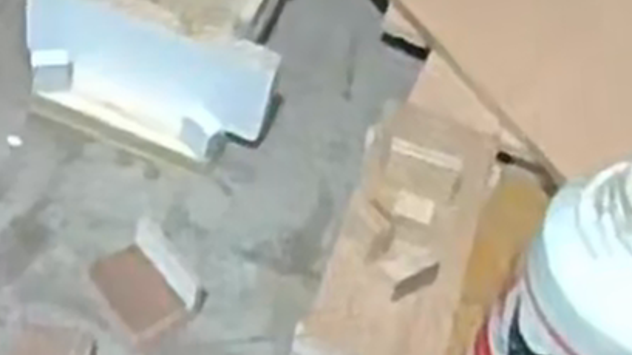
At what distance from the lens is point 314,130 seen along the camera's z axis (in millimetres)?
698

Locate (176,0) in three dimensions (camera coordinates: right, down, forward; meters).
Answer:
(-0.076, -0.098, 0.676)

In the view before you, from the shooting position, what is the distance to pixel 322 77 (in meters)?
0.724

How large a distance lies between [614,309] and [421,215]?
13.5 centimetres

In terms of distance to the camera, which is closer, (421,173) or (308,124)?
(421,173)

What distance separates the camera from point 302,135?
2.279 feet

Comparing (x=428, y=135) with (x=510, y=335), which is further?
(x=428, y=135)

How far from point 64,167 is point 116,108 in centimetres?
4.2

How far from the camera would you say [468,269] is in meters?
0.634

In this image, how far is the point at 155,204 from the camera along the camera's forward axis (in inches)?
24.95

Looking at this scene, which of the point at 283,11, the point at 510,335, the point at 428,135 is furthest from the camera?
the point at 283,11

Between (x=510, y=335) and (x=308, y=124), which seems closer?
(x=510, y=335)

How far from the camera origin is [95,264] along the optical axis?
588mm

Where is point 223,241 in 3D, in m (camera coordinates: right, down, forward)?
(-0.047, 0.033, 0.630)

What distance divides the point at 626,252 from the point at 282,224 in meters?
0.212

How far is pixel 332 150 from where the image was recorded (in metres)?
0.691

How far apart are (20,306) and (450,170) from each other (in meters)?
0.220

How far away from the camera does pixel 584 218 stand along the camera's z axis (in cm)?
50.0

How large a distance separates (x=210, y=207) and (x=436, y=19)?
203 millimetres

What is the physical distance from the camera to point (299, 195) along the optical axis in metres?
0.664

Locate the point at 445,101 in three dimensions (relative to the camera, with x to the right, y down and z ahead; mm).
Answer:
(69, -42, 681)

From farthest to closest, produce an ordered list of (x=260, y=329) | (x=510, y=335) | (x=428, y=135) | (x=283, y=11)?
(x=283, y=11), (x=428, y=135), (x=260, y=329), (x=510, y=335)

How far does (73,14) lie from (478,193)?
8.95 inches
